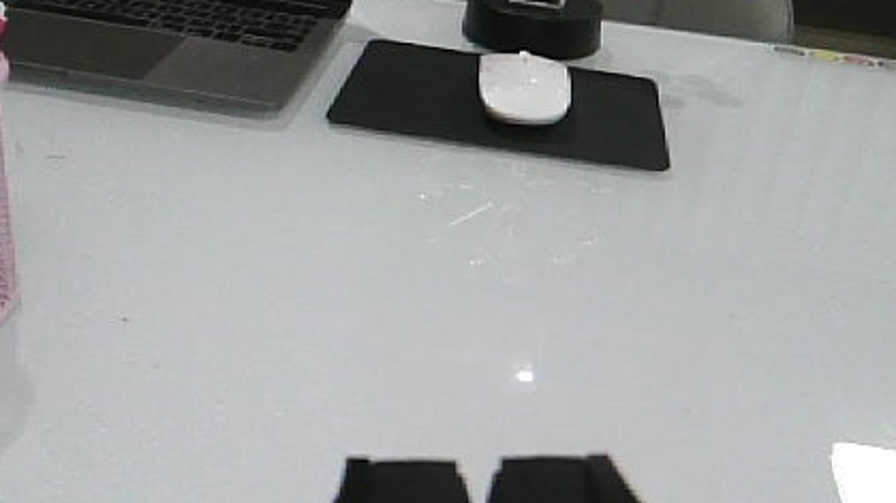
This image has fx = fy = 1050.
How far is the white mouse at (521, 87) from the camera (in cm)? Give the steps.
Real span: about 5.7 cm
Endpoints: (480, 87), (569, 87)
Span in the image = 569 - 480 = 89 px
Distance from the camera = focal length * real span / span in the image = 1050 * 5.7 / 89 = 67.2 cm
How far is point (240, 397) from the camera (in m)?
0.395
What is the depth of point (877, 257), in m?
0.559
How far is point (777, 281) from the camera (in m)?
0.522
